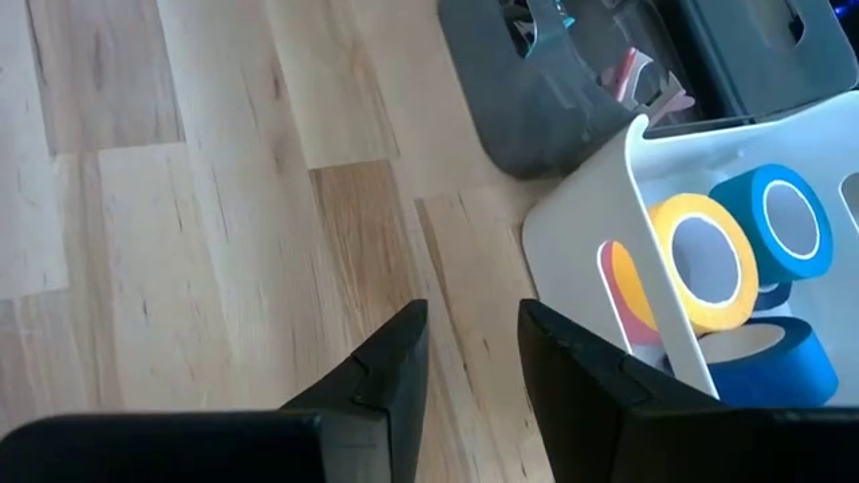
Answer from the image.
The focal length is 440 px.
If the gripper swept sideways toward the yellow roll at (699,262), which of its sides, right or left, would the gripper reach first, as seen from the camera?

left

Panning which way, left or right, would bring the yellow roll at (699,262) through the centre of the view before it exits?

right

